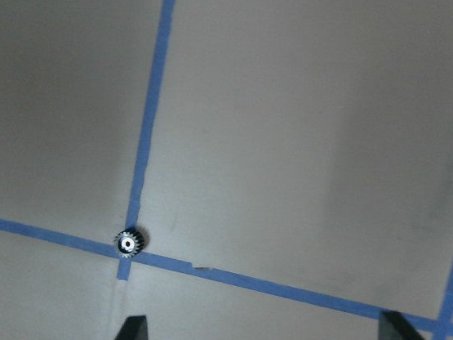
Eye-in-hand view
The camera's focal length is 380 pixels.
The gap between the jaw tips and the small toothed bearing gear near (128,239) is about 17.0 cm.
